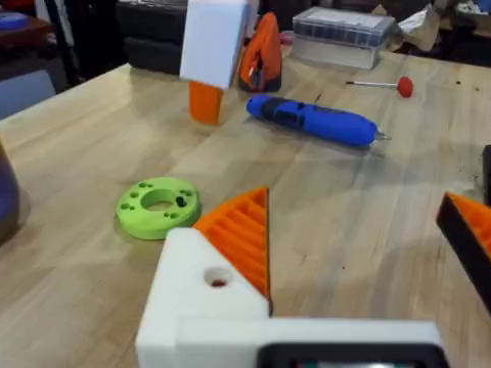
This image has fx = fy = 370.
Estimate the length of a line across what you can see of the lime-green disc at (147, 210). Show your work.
True span ≈ 8.4 cm
Endpoints: (118, 216), (198, 200)
Apparent span = √((198 − 118)² + (216 − 200)²) = 82 px
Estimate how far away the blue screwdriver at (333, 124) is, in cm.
57.1
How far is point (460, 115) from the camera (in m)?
0.646
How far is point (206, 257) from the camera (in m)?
0.141
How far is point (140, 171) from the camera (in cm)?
48.7
